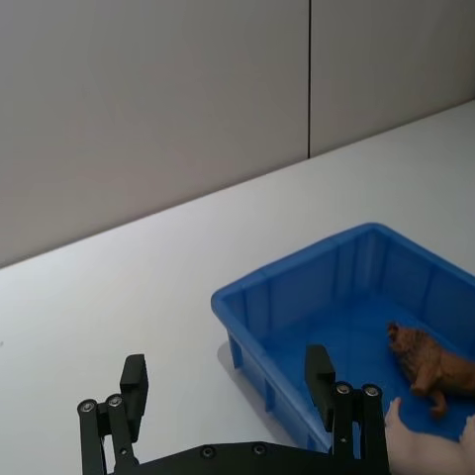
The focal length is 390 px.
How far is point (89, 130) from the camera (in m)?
0.463
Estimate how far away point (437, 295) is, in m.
0.309
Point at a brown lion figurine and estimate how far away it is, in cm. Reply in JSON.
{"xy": [434, 370], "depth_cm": 27.0}
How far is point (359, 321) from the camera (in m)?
0.347
